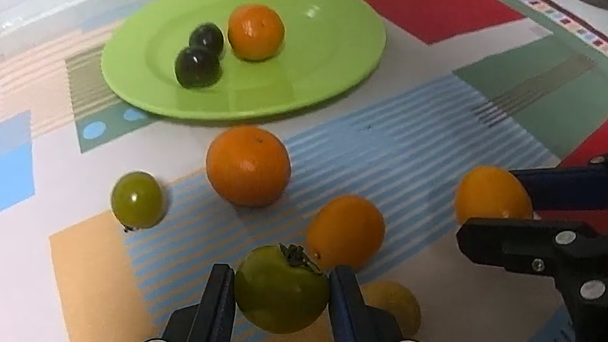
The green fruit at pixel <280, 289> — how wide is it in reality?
1.0 inches.
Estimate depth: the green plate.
11.3 inches.
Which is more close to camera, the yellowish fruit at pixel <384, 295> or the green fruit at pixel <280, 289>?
The green fruit.
